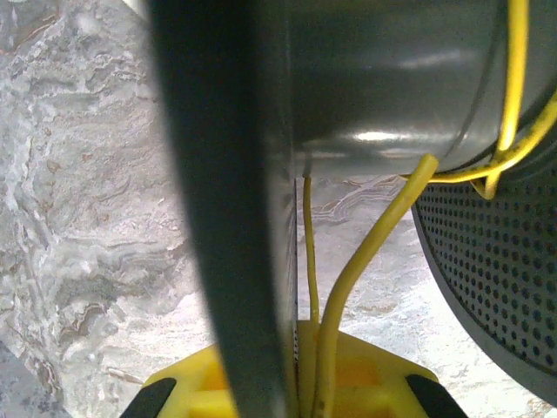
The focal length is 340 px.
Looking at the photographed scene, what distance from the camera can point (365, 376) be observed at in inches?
2.74

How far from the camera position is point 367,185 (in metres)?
0.285

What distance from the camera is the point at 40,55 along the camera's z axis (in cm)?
31.7

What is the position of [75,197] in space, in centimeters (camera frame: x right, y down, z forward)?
(-21.3, -1.3, 34.7)

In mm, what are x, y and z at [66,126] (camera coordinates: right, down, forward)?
(-211, -81, 330)

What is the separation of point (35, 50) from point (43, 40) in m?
0.014

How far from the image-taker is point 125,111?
313 mm

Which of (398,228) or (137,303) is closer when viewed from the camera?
(398,228)

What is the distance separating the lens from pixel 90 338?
1.280 ft

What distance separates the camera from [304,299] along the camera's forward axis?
1.054 feet

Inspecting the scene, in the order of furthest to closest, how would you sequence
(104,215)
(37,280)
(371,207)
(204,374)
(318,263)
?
(37,280) > (104,215) > (318,263) > (371,207) > (204,374)

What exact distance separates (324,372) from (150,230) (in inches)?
12.14

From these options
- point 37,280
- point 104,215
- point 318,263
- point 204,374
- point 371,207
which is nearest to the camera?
point 204,374

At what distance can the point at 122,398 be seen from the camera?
404 millimetres

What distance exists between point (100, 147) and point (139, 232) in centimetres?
9.0

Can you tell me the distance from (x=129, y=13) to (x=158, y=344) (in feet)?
1.071

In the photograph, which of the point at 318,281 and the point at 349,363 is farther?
the point at 318,281

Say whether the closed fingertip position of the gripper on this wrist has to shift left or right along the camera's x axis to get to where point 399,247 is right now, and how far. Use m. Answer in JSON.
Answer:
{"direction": "right", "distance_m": 0.098}

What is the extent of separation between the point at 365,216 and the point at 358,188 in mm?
25

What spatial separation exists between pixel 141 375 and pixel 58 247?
0.171m

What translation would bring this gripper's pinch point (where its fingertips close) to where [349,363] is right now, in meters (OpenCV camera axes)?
(0.013, -0.003, -0.021)

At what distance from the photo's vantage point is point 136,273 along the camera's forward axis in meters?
0.355

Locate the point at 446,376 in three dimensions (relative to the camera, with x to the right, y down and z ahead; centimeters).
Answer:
(15.2, 15.5, 31.3)

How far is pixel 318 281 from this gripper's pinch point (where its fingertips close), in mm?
227

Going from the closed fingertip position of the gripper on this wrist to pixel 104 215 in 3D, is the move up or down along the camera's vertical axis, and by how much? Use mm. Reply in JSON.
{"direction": "up", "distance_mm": 29}

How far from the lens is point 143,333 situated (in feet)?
1.223
